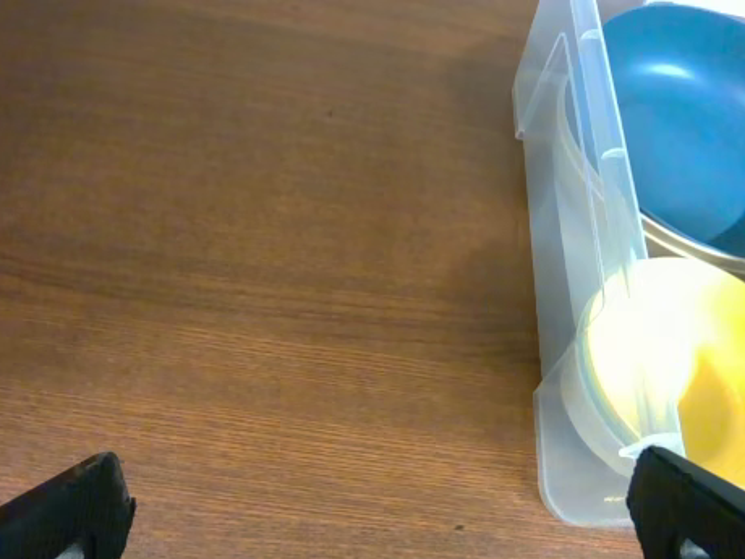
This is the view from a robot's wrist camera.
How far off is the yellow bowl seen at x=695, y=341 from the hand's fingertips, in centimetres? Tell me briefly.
It measures 27.9 cm.
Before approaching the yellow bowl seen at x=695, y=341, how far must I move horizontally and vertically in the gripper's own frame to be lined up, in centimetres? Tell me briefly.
Shift 18.2 cm to the right and 8.7 cm down.
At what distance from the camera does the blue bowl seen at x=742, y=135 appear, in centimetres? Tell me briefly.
Depth: 39.0 cm.
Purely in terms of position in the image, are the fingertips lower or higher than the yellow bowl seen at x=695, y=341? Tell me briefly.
The fingertips are lower in the image.
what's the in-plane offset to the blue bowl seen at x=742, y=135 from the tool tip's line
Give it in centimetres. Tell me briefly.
26.8 cm to the right and 0.7 cm up, roughly.
